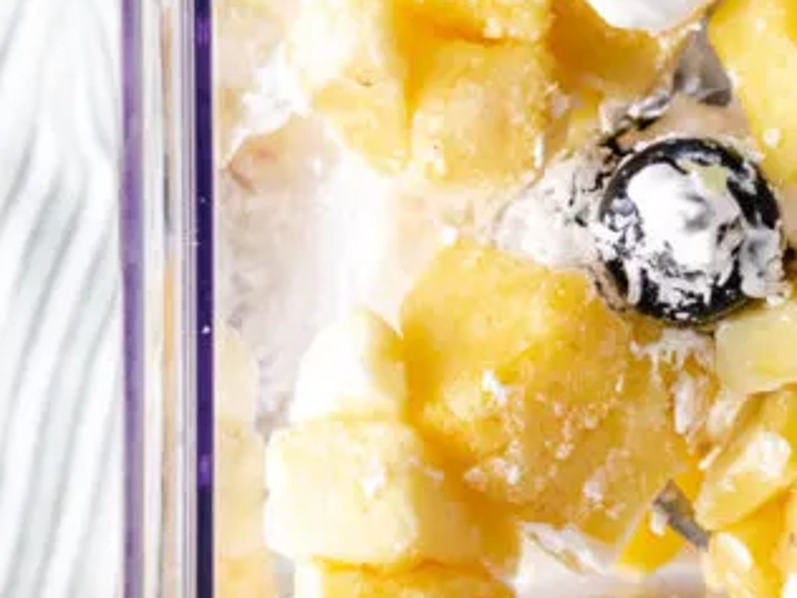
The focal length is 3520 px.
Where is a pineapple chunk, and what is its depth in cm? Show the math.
Position in the image: (538, 389)
Endpoints: (427, 268), (646, 505)
Apparent span = √((646 - 427)² + (505 - 268)²) = 323 px
Physical span ≈ 3.9 cm
Depth = focal length · physical span / apparent span = 3520 · 3.9 / 323 = 42.5 cm
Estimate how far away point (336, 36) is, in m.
0.429
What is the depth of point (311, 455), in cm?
42.3
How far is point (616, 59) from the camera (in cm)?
43.6
